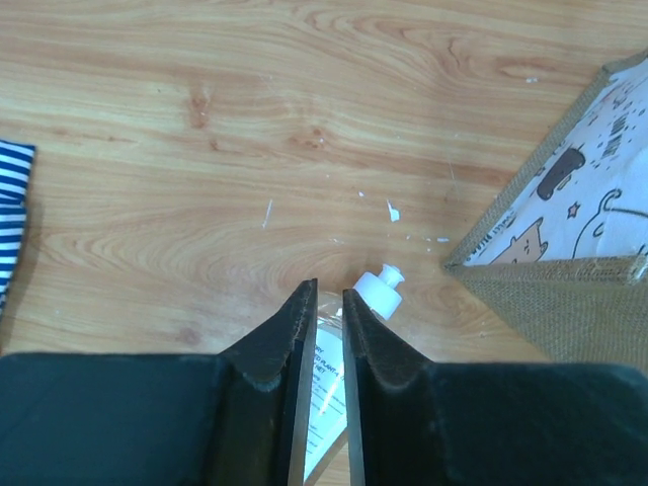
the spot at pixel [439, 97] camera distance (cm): 31
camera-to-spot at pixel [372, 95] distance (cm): 31
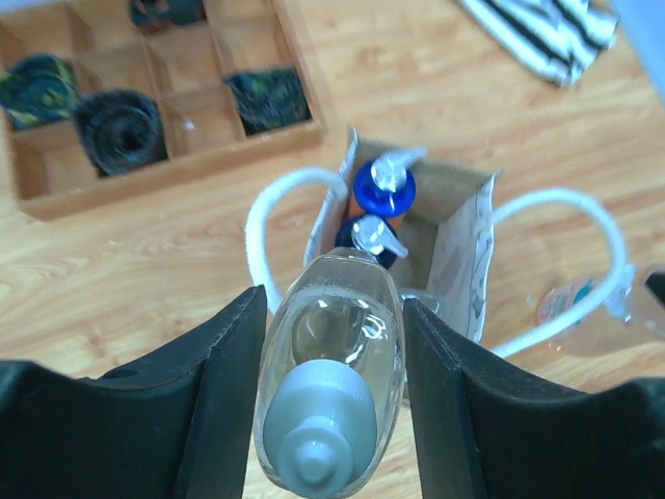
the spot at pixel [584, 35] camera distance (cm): 55
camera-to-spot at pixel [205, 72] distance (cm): 53
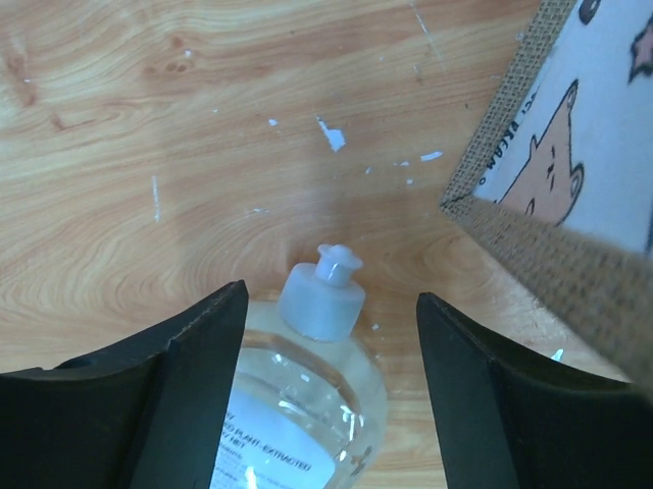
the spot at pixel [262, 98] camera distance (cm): 18
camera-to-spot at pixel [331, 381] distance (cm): 15
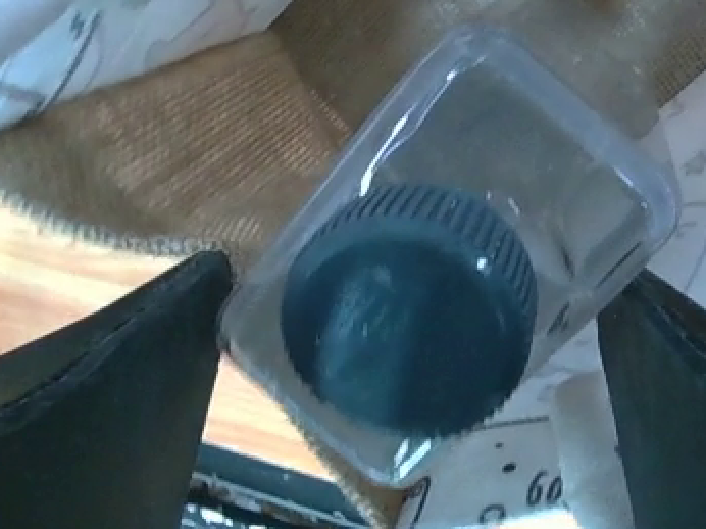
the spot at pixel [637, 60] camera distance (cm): 25
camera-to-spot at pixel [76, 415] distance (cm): 9
